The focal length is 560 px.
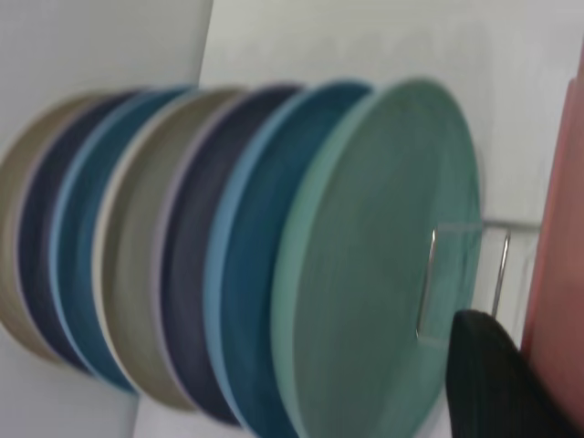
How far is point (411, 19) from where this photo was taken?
1.018ft

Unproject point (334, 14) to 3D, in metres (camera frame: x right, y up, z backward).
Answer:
(0.022, 0.130, -0.344)

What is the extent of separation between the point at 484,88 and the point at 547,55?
0.102ft

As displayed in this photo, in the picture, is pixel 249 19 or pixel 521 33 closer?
pixel 521 33

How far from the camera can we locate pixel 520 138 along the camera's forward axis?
26.7cm

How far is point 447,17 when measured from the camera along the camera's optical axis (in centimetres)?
29.7

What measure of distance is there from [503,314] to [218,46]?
0.273 metres

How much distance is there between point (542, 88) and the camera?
0.264m

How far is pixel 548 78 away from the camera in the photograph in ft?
0.862

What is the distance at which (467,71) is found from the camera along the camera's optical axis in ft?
0.941

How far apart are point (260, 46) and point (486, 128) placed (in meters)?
0.174

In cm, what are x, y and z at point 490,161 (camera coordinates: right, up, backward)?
(9.4, 3.2, -27.5)

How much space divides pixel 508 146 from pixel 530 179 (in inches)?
0.77

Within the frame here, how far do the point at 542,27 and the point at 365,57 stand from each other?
0.317 ft

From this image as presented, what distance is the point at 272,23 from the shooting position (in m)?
0.375

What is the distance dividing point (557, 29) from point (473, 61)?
40mm

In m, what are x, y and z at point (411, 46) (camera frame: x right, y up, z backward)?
(0.062, 0.098, -0.308)

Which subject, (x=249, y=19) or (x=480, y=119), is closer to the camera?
(x=480, y=119)

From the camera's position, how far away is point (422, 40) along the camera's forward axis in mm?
304

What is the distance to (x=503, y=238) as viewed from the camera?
0.881 feet
